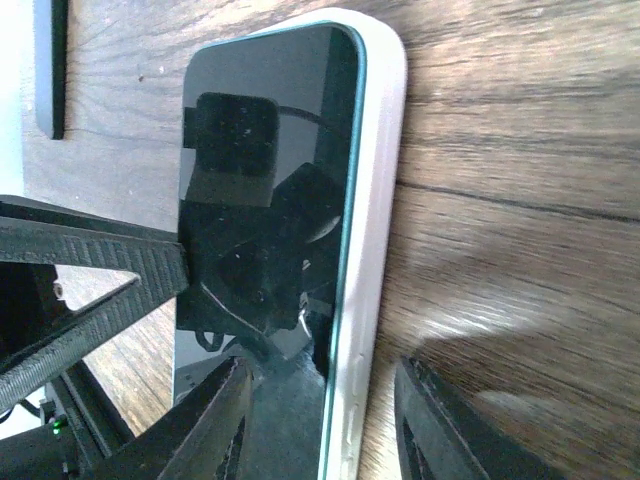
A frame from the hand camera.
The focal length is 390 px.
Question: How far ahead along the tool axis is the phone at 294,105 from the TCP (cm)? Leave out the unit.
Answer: 3

